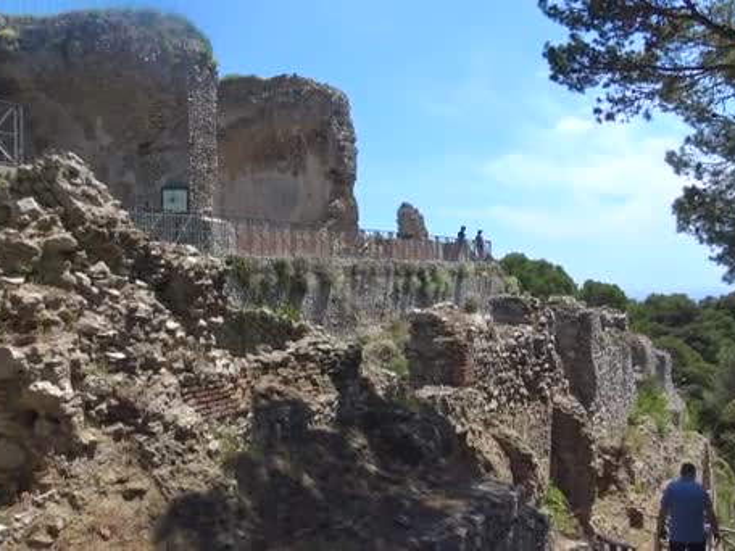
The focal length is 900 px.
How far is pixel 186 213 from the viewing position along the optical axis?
61.6 ft

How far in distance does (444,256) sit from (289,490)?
21405mm

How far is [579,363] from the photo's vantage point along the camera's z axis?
16.1 meters

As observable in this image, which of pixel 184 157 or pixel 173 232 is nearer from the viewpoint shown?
pixel 173 232

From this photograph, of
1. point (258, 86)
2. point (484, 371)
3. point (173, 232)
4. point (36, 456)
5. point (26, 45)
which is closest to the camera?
point (36, 456)

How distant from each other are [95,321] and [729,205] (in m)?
8.13

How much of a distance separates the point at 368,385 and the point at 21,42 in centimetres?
1792

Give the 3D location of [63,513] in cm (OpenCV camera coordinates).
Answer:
(-167, 130, 494)

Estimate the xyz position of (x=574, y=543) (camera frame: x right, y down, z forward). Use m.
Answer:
(2.21, 2.87, 9.62)

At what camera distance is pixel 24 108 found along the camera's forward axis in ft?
75.3

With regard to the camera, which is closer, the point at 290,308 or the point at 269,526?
the point at 269,526

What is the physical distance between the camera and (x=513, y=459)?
34.2 ft

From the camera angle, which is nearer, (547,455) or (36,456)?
(36,456)

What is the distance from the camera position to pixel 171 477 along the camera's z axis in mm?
5656

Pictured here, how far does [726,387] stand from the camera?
38219 mm

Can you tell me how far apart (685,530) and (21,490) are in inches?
200

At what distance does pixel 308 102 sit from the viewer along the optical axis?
1227 inches

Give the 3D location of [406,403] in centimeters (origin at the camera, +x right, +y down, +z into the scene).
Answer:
(39, 128, 898)

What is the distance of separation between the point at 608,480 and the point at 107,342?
1062 cm

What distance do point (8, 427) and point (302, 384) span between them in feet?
9.80

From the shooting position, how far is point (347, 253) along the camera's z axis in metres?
23.0

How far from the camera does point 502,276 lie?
100 ft

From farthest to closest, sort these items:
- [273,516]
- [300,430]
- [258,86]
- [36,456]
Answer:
1. [258,86]
2. [300,430]
3. [273,516]
4. [36,456]
